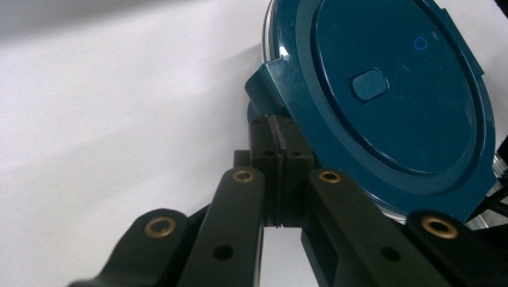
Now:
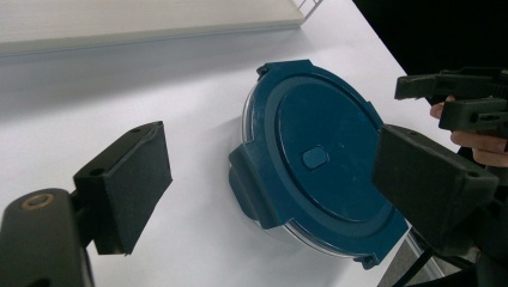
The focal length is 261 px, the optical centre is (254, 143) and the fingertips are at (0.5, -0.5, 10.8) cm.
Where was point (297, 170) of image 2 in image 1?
[344, 103]
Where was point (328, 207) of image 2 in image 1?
[388, 154]
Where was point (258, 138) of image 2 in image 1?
[286, 56]
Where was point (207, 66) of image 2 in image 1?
out of view
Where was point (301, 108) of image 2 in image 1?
[348, 14]
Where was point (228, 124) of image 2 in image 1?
[248, 53]
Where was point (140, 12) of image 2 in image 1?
out of view
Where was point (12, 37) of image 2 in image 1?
out of view
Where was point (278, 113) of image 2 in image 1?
[316, 19]
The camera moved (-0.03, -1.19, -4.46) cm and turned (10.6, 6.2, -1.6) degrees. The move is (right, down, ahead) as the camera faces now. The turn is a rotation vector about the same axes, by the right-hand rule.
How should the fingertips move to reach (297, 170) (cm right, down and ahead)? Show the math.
In image 1: (344, 103)
Lens distortion: small
Corrected for the turn = (344, 103) rotated by (-10.6, -6.2, 1.6) degrees = (313, 154)
Shift in x = 313 − 297 = 16 px
Pixels from centre = 313 − 254 = 59 px
Depth = (focal length × move right − pixels from centre × move ahead) / shift = (261 × (-0.03) − 59 × (-4.46)) / 16 = (-7.83 − (-263.14)) / 16 = 255.31 / 16 = 16.0 cm
Right of the camera = (x − centre x) × depth / focal length = (297 − 254) × 16.0 / 261 = 2.6 cm
Down from the camera = (y − centre y) × depth / focal length = (170 − 143) × 16.0 / 261 = 1.7 cm
Offset = (right, down, depth) − fingertips = (2.6, 1.7, 16.0) − (0.5, -0.5, 10.8) = (2.1, 2.2, 5.2) cm
Between the fingers? no
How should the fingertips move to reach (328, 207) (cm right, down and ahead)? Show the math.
In image 1: (388, 154)
Lens distortion: small
Corrected for the turn = (388, 154) rotated by (-10.6, -6.2, 1.6) degrees = (356, 205)
Shift in x = 356 − 328 = 28 px
Pixels from centre = 356 − 254 = 102 px
Depth = (focal length × move right − pixels from centre × move ahead) / shift = (261 × (-0.03) − 102 × (-4.46)) / 28 = (-7.83 − (-454.92)) / 28 = 447.09 / 28 = 16.0 cm
Right of the camera = (x − centre x) × depth / focal length = (328 − 254) × 16.0 / 261 = 4.5 cm
Down from the camera = (y − centre y) × depth / focal length = (207 − 143) × 16.0 / 261 = 3.9 cm
Offset = (right, down, depth) − fingertips = (4.5, 3.9, 16.0) − (0.5, -0.5, 10.8) = (4.0, 4.4, 5.2) cm
Between the fingers? no
